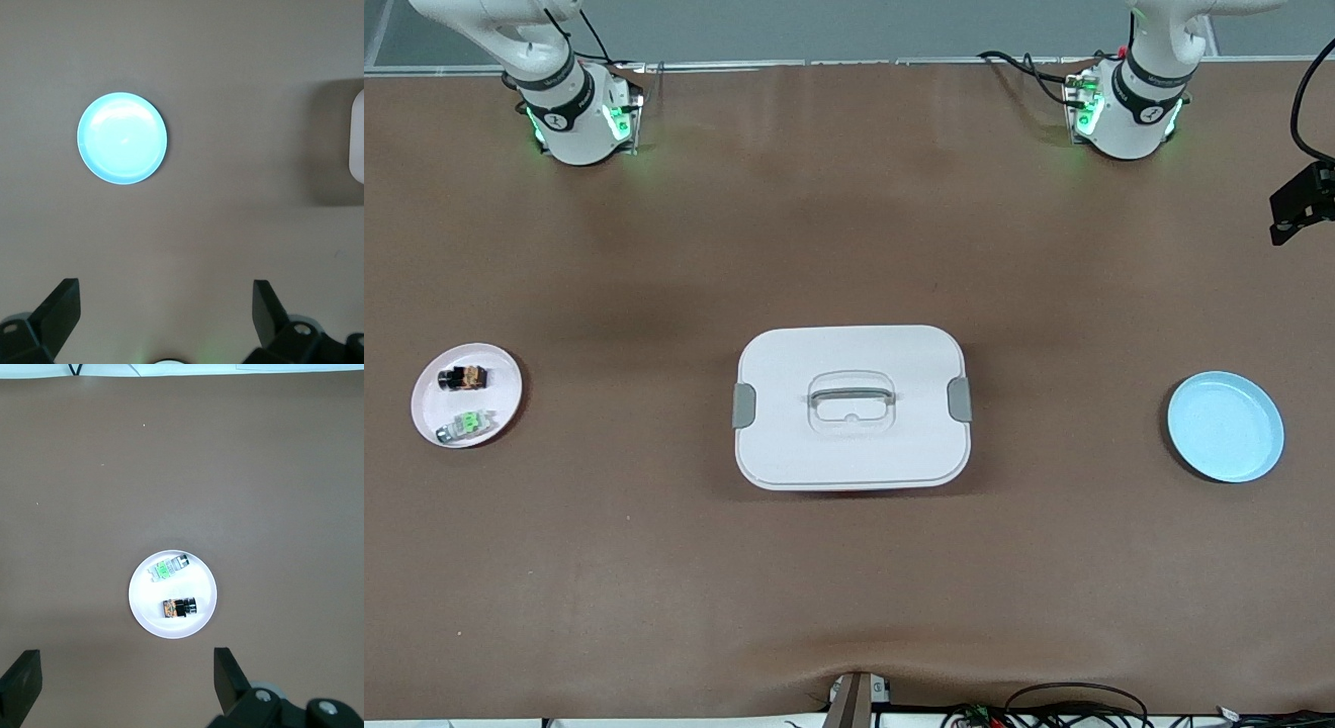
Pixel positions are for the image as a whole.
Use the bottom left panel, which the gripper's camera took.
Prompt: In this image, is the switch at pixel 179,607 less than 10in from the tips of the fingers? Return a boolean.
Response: false

